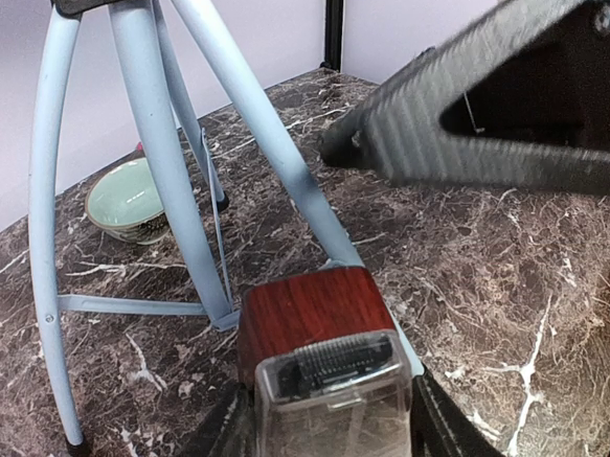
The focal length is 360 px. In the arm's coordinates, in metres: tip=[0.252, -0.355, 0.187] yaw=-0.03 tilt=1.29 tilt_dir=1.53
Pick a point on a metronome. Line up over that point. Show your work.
Metronome: at (305, 316)
Spot straight below the gripper: (334, 397)
Offset right in the picture ≈ -0.008 m
Offset up in the picture ≈ 0.013 m
Picture right, in the arm's axes = (cos(yaw), sin(yaw)) = (cos(-0.03), sin(-0.03)) = (1.000, -0.030)
Picture up, in the arm's axes = (-sin(yaw), cos(yaw)) = (0.030, 1.000)
Move = offset right × picture right + offset up × picture up = -0.008 × (1.000, -0.030) + 0.013 × (0.030, 1.000) = (-0.008, 0.013) m
Goal = tip + move = (0.252, -0.355) + (-0.008, 0.013) = (0.244, -0.342) m
Distance to move = √((-0.008)² + 0.013²) = 0.015 m
Lined up before moving (within 0.02 m)? 0.015 < 0.02, so yes
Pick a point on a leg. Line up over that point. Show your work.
Leg: at (267, 133)
Spot straight below the gripper: (334, 397)
Offset right in the picture ≈ -0.028 m
Offset up in the picture ≈ 0.095 m
Picture right, in the arm's axes = (cos(yaw), sin(yaw)) = (cos(-0.03), sin(-0.03)) = (1.000, -0.030)
Picture up, in the arm's axes = (-sin(yaw), cos(yaw)) = (0.030, 1.000)
Move = offset right × picture right + offset up × picture up = -0.028 × (1.000, -0.030) + 0.095 × (0.030, 1.000) = (-0.025, 0.096) m
Goal = tip + move = (0.252, -0.355) + (-0.025, 0.096) = (0.227, -0.259) m
Distance to move = √((-0.025)² + 0.096²) = 0.099 m
Lined up before moving (within 0.02 m)? 0.099 ≥ 0.02, so no
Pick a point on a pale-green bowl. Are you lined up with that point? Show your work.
Pale-green bowl: at (127, 199)
Spot straight below the gripper: (334, 397)
Offset right in the picture ≈ -0.230 m
Offset up in the picture ≈ 0.253 m
Picture right, in the arm's axes = (cos(yaw), sin(yaw)) = (cos(-0.03), sin(-0.03)) = (1.000, -0.030)
Picture up, in the arm's axes = (-sin(yaw), cos(yaw)) = (0.030, 1.000)
Move = offset right × picture right + offset up × picture up = -0.230 × (1.000, -0.030) + 0.253 × (0.030, 1.000) = (-0.222, 0.260) m
Goal = tip + move = (0.252, -0.355) + (-0.222, 0.260) = (0.030, -0.095) m
Distance to move = √((-0.222)² + 0.260²) = 0.342 m
Lined up (within 0.02 m)? 0.342 ≥ 0.02, so no
